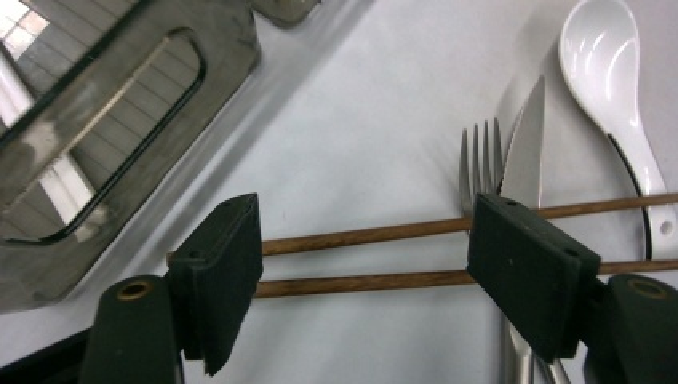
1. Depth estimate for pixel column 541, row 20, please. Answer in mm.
It's about 188 mm away.
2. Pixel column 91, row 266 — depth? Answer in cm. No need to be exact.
15 cm.
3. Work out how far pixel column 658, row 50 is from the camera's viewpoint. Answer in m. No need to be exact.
Its depth is about 0.19 m.
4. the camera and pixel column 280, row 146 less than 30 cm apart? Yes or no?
Yes.
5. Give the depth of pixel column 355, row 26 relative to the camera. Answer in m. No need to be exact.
Roughly 0.18 m.
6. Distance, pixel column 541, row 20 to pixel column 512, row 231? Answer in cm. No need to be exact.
Best guess: 17 cm.
